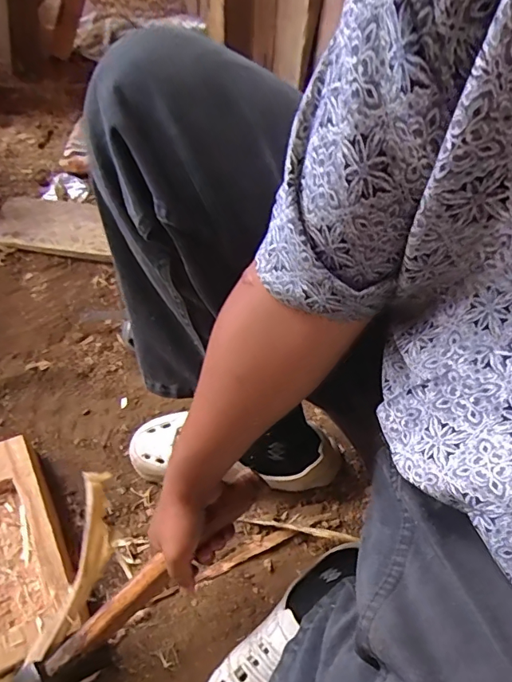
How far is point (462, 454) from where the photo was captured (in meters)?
0.262

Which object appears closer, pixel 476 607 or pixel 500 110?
pixel 500 110

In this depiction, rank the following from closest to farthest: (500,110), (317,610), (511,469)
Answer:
(500,110)
(511,469)
(317,610)

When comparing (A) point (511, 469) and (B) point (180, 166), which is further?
(B) point (180, 166)

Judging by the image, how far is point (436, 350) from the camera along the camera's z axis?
302 mm

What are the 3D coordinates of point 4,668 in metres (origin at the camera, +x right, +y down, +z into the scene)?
(-0.281, 0.367, 0.486)

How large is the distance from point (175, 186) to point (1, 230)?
65.5cm

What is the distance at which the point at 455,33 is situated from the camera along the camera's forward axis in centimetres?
20.6

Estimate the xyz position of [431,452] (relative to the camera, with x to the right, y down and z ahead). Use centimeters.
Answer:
(10.8, 6.9, 27.9)

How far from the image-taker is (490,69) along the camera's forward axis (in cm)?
19.3

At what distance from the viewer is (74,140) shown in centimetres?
104.5

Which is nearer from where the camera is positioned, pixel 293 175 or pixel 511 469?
pixel 511 469

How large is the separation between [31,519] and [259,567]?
1.000 ft

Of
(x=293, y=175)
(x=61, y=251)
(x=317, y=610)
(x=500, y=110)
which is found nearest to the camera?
(x=500, y=110)

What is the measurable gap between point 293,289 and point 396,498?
0.572 feet

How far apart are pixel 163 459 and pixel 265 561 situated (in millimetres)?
195

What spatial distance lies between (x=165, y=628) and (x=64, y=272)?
0.619 m

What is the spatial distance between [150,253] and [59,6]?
1298 millimetres

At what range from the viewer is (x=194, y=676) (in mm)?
519

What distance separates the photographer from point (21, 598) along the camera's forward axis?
1.775 ft

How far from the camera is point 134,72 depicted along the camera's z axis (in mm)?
386

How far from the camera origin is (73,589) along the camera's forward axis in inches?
18.43

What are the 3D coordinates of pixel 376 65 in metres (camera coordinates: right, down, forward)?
(0.055, -0.120, 0.235)
